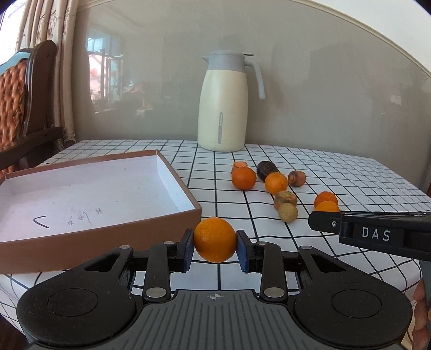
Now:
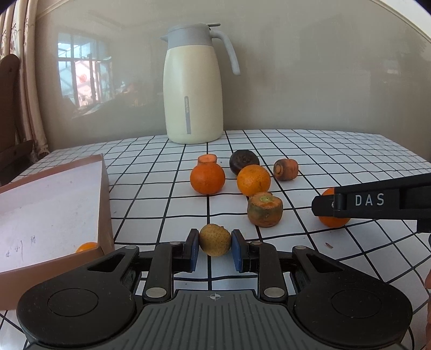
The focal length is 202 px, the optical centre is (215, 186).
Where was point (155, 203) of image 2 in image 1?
[205, 192]
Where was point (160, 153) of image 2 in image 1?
[195, 155]
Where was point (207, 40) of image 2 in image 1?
[242, 67]
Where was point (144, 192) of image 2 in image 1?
[193, 184]
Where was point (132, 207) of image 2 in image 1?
hidden
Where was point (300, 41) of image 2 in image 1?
[314, 73]
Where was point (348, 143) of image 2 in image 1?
[343, 164]
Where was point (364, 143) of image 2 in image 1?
[358, 164]
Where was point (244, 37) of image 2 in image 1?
[268, 66]
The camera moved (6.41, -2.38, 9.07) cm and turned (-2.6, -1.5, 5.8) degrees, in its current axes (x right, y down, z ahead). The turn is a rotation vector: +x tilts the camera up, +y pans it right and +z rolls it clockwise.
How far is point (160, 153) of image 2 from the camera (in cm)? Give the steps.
In image 1: (195, 155)
Lens distortion: small
Without the rotation = (195, 155) rotated by (2.6, 1.5, -5.8) degrees = (197, 148)
Shift in x = 197 - 160 = 37 px
Pixels from centre = 197 - 215 = -18 px
Depth = (focal length · move right - pixels from centre · move ahead) / shift = (202 · 6.41 - (-18) · 9.07) / 37 = (1294.82 - (-163.26)) / 37 = 1458.08 / 37 = 39.4 cm
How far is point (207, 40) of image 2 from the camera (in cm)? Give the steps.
In image 1: (242, 67)
Lens distortion: too large to triangulate
Depth ≈ 33.6 cm
